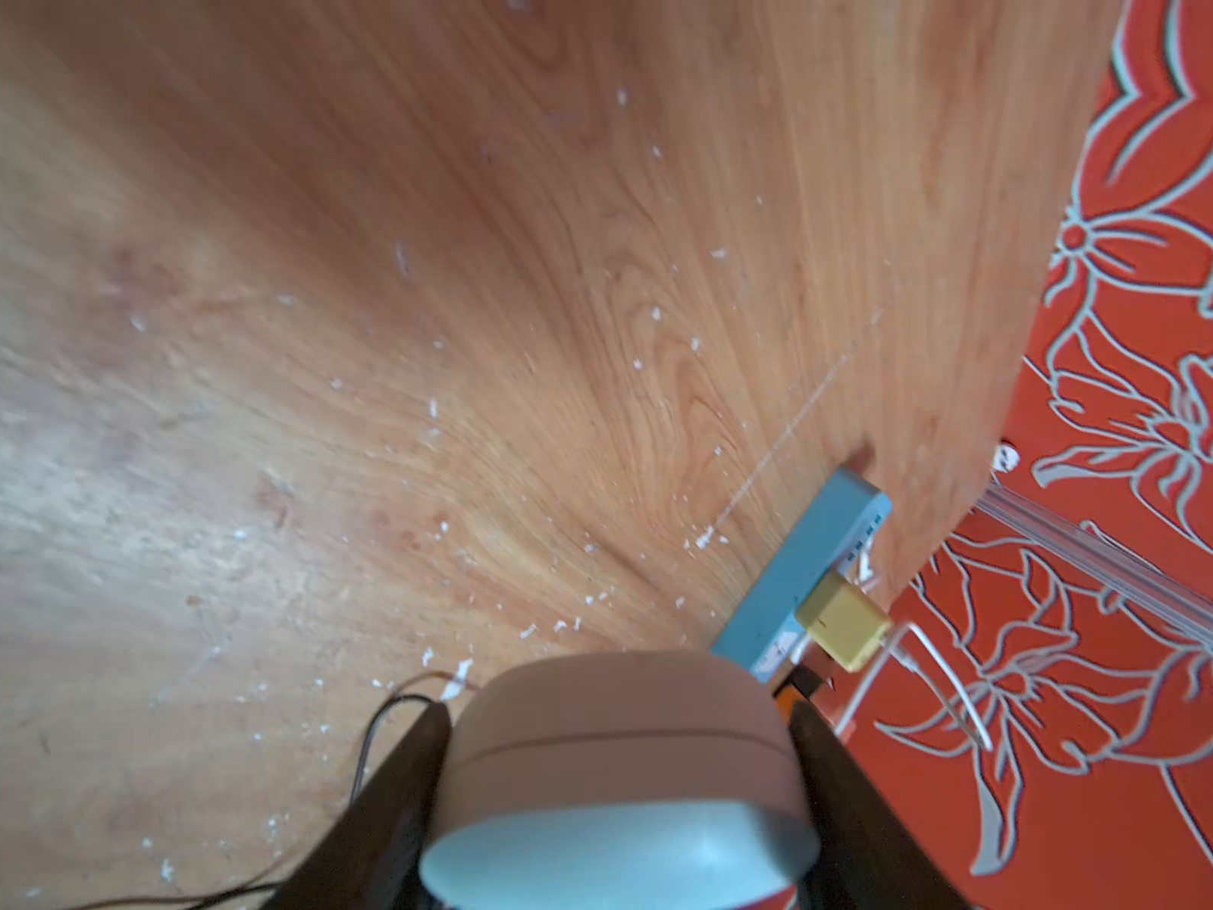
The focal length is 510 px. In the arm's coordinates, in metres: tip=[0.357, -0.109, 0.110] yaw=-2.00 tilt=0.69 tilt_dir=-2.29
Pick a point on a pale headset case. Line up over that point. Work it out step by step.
Pale headset case: pixel (622, 757)
Where the gripper would land: (617, 728)
Gap right in the image ≈ -0.009 m
Gap up in the image ≈ 0.024 m, ignoring height (the point only appears below the landing spot because of the viewpoint)
Image right, in the arm's axes = (cos(yaw), sin(yaw)) = (cos(-2.00), sin(-2.00)) = (-0.416, -0.909)
Image up, in the arm's axes = (-sin(yaw), cos(yaw)) = (0.909, -0.416)
Move = gap right × image right + gap up × image up = -0.009 × (-0.416, -0.909) + 0.024 × (0.909, -0.416) = (0.026, -0.002) m
New position = tip + move = (0.357, -0.109) + (0.026, -0.002) = (0.383, -0.111) m
Length of the move = √(0.026² + (-0.002)²) = 0.026 m
Lined up to begin with (within 0.02 m)? 0.026 ≥ 0.02, so no
